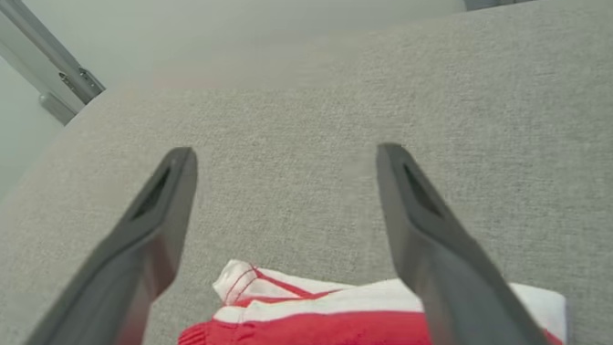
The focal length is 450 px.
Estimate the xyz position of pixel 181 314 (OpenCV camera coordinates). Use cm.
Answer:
(-7.7, 8.7, 28.3)

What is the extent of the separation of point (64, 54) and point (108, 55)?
0.499ft

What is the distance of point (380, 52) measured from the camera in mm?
378

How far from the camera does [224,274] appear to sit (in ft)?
0.815

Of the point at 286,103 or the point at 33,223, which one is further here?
the point at 33,223

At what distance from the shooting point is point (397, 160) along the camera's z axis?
0.103 metres

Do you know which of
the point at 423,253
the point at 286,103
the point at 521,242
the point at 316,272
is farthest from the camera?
the point at 286,103

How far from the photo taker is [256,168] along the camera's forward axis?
1.109ft

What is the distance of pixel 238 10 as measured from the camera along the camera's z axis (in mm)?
822

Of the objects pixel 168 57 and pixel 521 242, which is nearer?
pixel 521 242

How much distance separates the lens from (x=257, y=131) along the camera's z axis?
0.367 m

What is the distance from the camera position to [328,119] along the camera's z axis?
340 mm

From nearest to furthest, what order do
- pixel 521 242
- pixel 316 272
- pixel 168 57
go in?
1. pixel 521 242
2. pixel 316 272
3. pixel 168 57

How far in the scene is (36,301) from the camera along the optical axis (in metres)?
0.357

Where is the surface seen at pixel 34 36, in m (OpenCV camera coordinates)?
(-0.705, -0.348, 1.079)

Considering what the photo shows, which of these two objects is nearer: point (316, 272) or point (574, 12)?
point (316, 272)

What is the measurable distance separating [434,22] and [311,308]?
0.285m

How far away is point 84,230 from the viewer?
387 mm

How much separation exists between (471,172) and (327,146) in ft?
0.326

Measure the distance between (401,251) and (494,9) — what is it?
333mm

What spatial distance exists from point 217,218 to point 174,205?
9.31 inches

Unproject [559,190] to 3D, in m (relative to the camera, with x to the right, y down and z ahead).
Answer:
(0.123, 0.008, 0.231)

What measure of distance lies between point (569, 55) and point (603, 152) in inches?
3.28
